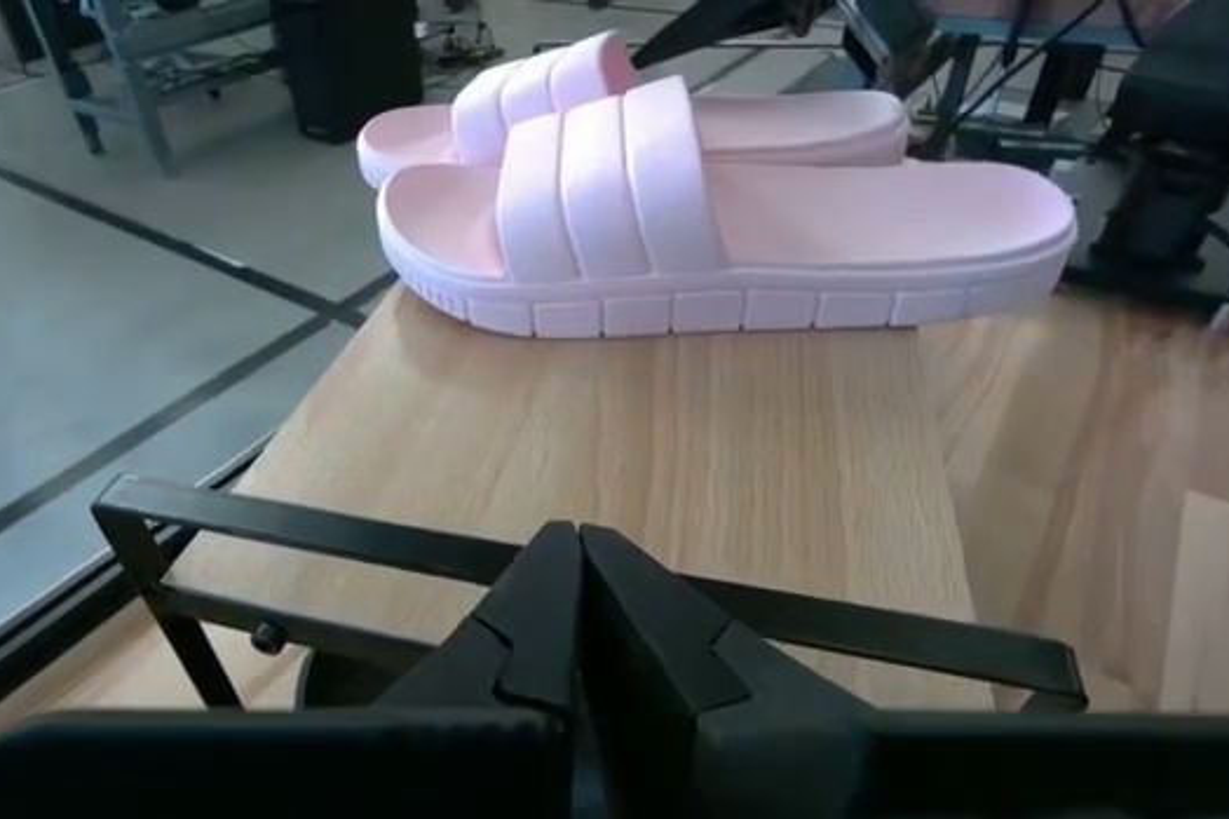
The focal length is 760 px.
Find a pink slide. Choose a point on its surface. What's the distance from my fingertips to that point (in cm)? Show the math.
Where the fingertips would meet: at (589, 561), depth ≈ 11.0 cm
Pink slide: at (625, 238), depth ≈ 24.1 cm
Forward = object depth − fingertip depth = 24.1 − 11.0 = 13.1 cm
Right of the fingertips ≈ 2.3 cm
Down from the fingertips ≈ -7.9 cm
Straight-line distance = √(forward² + right² + down²) = √(13.1² + 2.3² + (-7.9)²) = 15.5 cm
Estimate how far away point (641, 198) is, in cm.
24.0
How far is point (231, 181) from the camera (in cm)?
304.9
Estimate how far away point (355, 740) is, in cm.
3.5
